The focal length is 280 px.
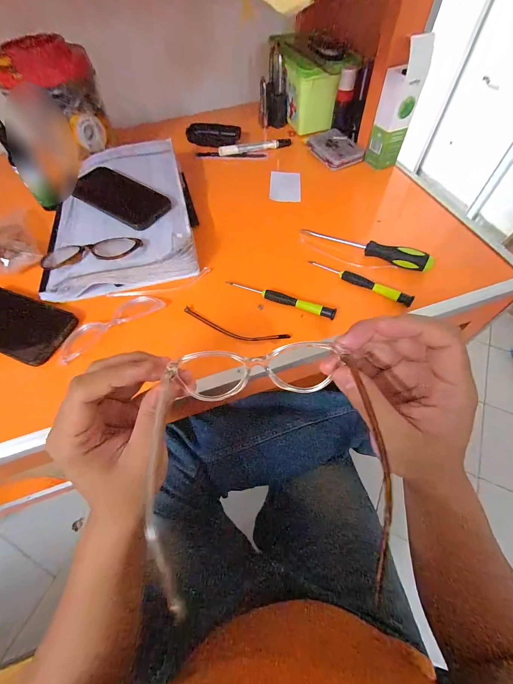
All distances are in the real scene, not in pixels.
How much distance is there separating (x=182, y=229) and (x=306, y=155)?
30.4 centimetres

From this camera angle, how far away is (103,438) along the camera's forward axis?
19.9cm

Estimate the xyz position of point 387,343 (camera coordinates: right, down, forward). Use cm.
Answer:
(10.2, 0.1, 21.6)

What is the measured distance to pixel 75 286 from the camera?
1.195 feet

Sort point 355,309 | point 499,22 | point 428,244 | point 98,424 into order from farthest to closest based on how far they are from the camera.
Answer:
point 499,22 > point 428,244 > point 355,309 > point 98,424

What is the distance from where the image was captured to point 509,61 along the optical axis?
112.9 cm

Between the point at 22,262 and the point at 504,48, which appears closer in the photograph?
the point at 22,262

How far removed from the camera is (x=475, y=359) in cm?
123.0

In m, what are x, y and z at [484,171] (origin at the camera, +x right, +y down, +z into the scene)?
(1.108, -0.831, 1.351)

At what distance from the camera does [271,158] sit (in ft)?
1.743

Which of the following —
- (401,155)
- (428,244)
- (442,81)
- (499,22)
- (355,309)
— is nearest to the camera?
(355,309)

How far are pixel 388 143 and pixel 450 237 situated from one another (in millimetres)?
271

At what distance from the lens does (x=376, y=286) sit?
0.352 m

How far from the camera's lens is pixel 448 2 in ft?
3.949

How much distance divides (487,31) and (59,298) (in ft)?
6.261

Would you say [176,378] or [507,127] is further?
[507,127]

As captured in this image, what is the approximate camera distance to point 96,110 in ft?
1.584

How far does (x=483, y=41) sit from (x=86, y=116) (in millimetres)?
1698

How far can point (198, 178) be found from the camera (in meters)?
0.504

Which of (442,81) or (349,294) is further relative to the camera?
(442,81)

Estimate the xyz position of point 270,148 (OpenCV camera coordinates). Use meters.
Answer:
(0.027, -0.382, 0.550)

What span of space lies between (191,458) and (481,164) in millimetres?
1844

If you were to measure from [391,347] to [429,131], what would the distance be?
1.968m
